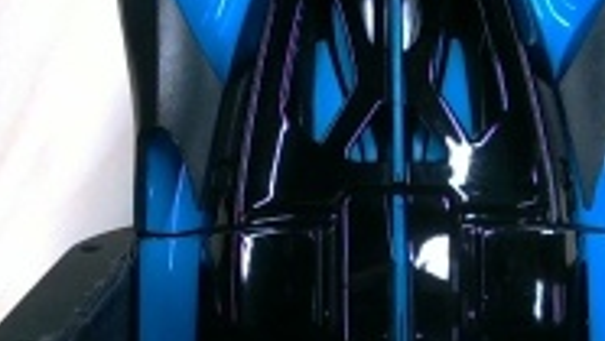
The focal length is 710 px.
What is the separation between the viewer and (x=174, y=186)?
8.1 cm

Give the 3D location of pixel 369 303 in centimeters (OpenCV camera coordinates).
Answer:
(0.7, 1.4, 7.1)

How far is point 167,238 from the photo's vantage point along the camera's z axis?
80mm

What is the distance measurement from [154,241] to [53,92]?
0.107 m

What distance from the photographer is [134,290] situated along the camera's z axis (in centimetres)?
8.0

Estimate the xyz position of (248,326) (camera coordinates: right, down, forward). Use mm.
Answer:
(-6, 17, 75)

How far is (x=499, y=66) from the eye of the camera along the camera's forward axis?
7.7 cm

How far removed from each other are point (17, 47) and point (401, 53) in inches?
5.16

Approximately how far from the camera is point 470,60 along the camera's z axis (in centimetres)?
7.7

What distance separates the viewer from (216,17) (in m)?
0.080

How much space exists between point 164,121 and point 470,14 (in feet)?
0.118

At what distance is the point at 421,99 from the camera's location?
0.251ft

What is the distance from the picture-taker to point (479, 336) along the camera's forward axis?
0.236ft

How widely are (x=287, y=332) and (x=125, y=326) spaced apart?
19 mm

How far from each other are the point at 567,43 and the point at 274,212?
37mm

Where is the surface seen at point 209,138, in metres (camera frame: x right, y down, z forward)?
(-0.010, -0.004, 0.080)

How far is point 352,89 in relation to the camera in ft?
0.255
